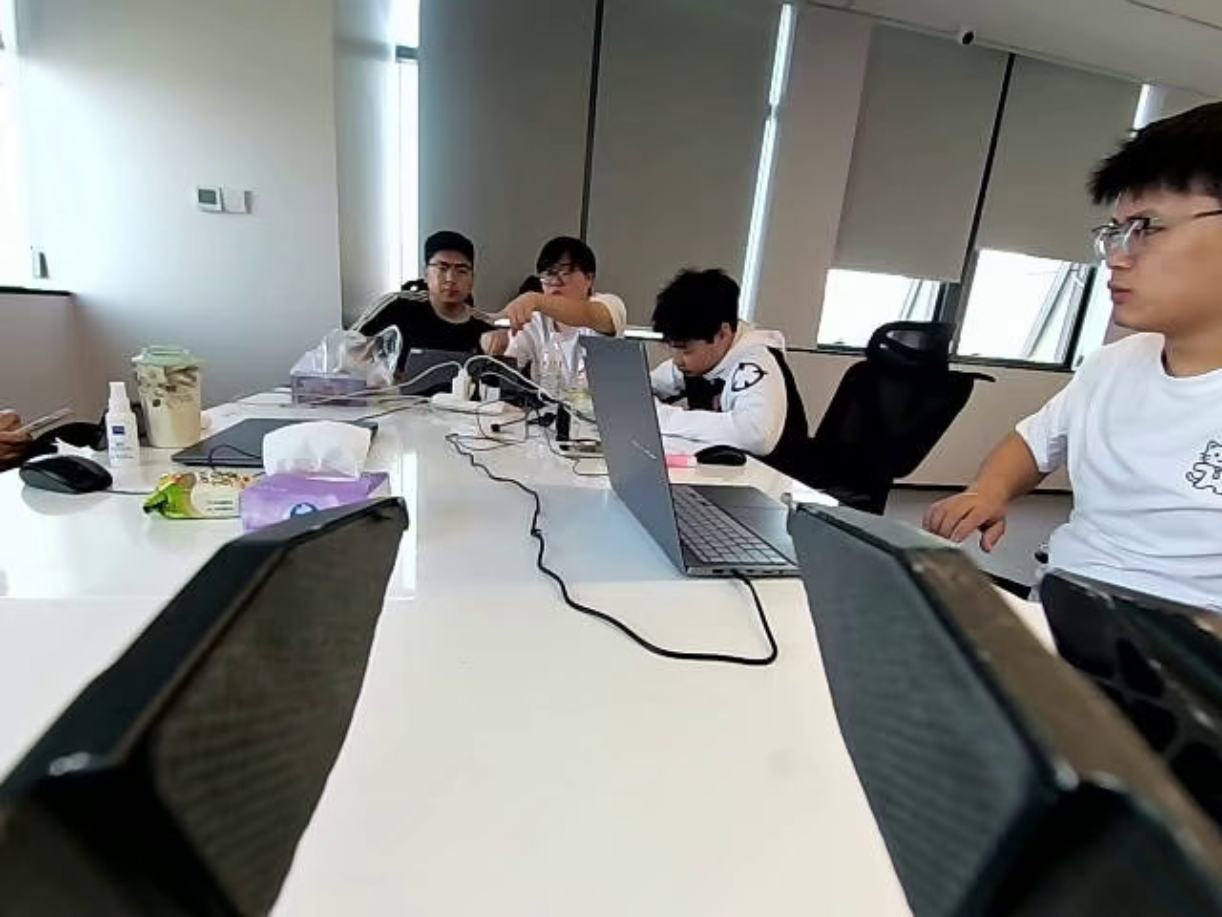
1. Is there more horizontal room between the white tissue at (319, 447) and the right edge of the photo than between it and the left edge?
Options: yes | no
yes
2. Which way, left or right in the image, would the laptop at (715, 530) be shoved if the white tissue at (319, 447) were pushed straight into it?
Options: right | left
right
